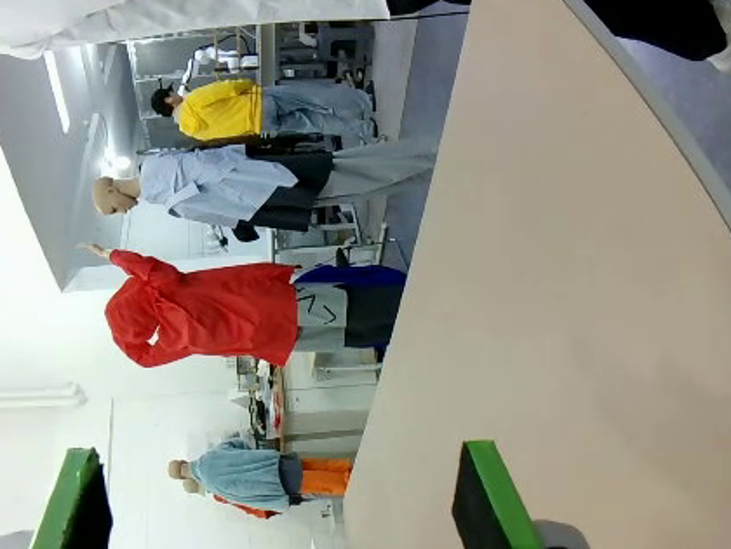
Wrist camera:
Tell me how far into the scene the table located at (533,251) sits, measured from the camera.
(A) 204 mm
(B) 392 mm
B

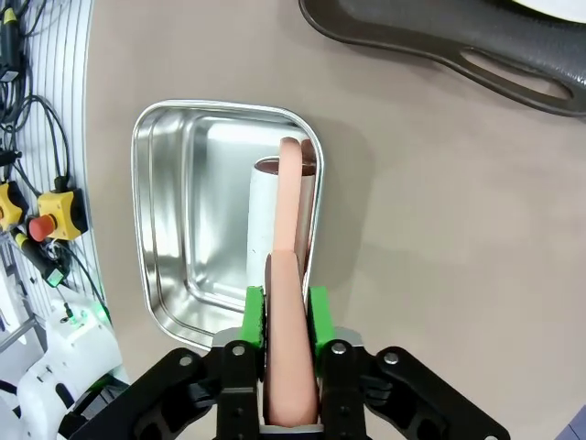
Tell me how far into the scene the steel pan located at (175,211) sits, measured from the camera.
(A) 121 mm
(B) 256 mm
B

